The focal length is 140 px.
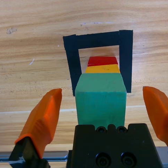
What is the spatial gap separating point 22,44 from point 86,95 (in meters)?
0.16

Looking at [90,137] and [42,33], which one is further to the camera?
[42,33]

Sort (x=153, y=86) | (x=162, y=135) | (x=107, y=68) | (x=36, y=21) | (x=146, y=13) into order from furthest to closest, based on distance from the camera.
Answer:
1. (x=153, y=86)
2. (x=36, y=21)
3. (x=146, y=13)
4. (x=107, y=68)
5. (x=162, y=135)

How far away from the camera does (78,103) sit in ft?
0.37

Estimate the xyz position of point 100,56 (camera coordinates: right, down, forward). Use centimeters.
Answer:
(2.5, -4.2, 21.1)

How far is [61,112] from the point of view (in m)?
0.27

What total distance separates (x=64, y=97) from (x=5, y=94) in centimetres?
11.1

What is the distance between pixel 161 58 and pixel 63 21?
0.513 feet

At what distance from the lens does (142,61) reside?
20.9cm

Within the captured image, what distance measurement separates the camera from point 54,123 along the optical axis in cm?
11.8

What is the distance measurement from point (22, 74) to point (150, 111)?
0.683 feet

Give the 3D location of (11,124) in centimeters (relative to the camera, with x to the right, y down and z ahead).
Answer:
(-15.1, 8.4, 29.5)

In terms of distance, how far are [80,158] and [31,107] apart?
0.23 metres

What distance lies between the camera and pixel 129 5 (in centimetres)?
17.9

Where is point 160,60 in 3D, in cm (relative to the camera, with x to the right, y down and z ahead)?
(11.8, -3.6, 20.5)

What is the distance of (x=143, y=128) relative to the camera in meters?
0.08

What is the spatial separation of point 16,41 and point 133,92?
20.6cm

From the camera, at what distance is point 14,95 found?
0.860ft

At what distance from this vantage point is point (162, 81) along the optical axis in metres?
0.22

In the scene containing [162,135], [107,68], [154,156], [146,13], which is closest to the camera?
[154,156]

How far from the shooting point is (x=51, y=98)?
11.8 cm

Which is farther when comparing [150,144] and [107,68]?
[107,68]

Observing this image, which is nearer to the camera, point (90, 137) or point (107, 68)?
point (90, 137)
